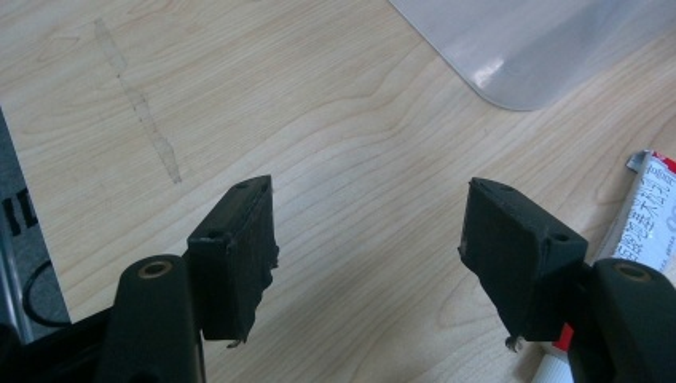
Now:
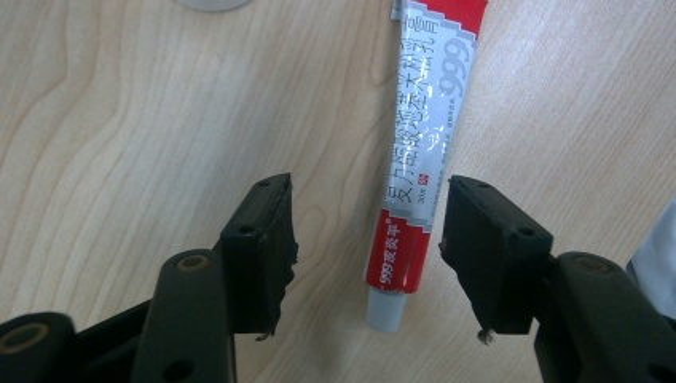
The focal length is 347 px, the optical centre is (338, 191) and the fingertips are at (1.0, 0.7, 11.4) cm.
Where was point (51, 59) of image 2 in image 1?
[369, 83]
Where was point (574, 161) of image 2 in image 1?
out of view
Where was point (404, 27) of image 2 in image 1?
[646, 171]
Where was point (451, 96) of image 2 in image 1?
[673, 234]
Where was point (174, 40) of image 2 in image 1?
[458, 109]
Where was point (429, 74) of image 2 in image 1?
[660, 209]
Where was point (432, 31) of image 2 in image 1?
[670, 183]
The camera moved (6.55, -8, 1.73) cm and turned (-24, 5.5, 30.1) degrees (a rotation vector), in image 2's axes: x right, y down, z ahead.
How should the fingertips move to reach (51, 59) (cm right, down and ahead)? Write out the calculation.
In image 1: (369, 83)
Lens distortion: small
With the camera's turn undone = (369, 83) rotated by (24, -5.5, -30.1) degrees = (221, -98)
Disparity in x = 221 - 51 = 170 px
Pixels from centre = 221 - 338 = -117 px
Depth = (focal length * move right - pixels from centre * move ahead) / disparity = (347 * 6.55 - (-117) * 1.73) / 170 = (2272.85 - (-202.41)) / 170 = 2475.26 / 170 = 14.6 cm
Right of the camera = (x - centre x) * depth / focal length = (51 - 338) * 14.6 / 347 = -12.1 cm
Down from the camera = (y - centre y) * depth / focal length = (59 - 191) * 14.6 / 347 = -5.6 cm
From the fingertips = (right, down, depth) - fingertips = (-12.1, -5.6, 14.6) - (1.0, 0.7, 11.4) = (-13.1, -6.3, 3.2) cm
Between the fingers? no
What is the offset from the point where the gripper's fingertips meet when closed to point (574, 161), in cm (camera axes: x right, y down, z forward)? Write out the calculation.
In image 1: out of view, so can't triangulate
Depth by eye ≈ 13.7 cm
Right of the camera = (x - centre x) * depth / focal length = (574 - 338) * 13.7 / 347 = 9.3 cm
Down from the camera = (y - centre y) * depth / focal length = (161 - 191) * 13.7 / 347 = -1.2 cm
From the fingertips = (right, down, depth) - fingertips = (9.3, -1.2, 13.7) - (1.0, 0.7, 11.4) = (8.3, -1.9, 2.3) cm
Between the fingers? no
